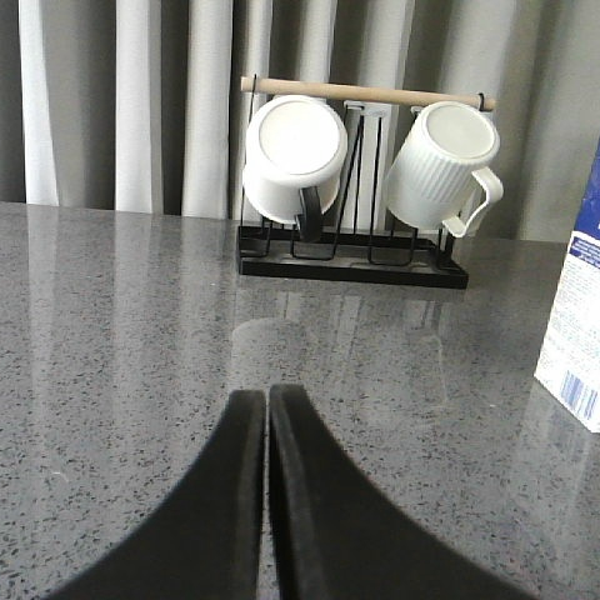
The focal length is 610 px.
**How wide is the cup seen at (439, 168) where the fingers would close on it?
A. 9.6 cm
B. 4.6 cm
C. 2.2 cm
D. 19.8 cm**
A

**What is the distance between the camera and the cup seen at (439, 168)?
A. 16.5 cm
B. 29.6 cm
C. 9.2 cm
D. 53.1 cm**
D

